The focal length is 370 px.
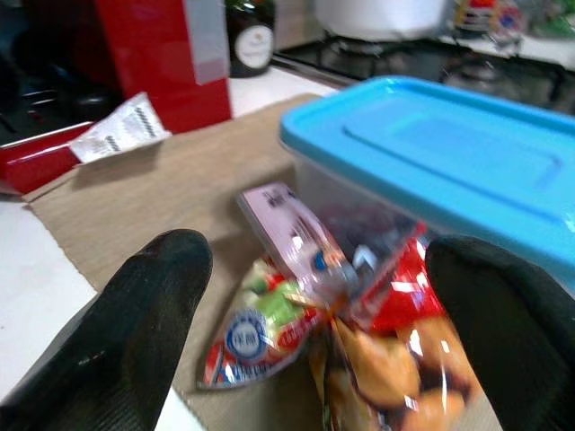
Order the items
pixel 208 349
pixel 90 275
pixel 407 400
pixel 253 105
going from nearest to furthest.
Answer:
pixel 407 400 → pixel 208 349 → pixel 90 275 → pixel 253 105

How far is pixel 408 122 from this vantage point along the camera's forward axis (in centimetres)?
21.5

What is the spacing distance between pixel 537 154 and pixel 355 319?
12.9cm

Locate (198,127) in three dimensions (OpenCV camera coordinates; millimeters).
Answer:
(-91, -88, 370)

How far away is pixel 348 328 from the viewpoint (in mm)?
144

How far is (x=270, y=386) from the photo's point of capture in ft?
0.548

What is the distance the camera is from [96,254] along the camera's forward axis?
9.33 inches

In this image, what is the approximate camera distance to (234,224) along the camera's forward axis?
0.265 metres

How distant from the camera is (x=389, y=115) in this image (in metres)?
0.223

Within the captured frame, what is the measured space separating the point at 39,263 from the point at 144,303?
0.745 ft

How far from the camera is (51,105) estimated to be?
1.063ft

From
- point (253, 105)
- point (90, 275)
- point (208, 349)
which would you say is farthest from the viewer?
point (253, 105)

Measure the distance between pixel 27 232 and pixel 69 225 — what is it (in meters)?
0.033

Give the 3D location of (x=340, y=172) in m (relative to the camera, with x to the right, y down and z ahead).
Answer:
(0.026, -0.020, 0.179)

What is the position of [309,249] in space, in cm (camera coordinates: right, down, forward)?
(1.1, 1.8, 18.6)

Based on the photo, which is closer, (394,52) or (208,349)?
(208,349)

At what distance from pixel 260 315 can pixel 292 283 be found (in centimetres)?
2.1

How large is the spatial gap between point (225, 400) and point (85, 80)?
30.7 cm

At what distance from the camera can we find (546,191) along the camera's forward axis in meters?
0.155

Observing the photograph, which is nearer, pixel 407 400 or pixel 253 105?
pixel 407 400

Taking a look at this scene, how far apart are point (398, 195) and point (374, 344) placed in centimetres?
6.3

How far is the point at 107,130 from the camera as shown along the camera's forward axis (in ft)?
0.919

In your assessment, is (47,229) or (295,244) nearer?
(295,244)
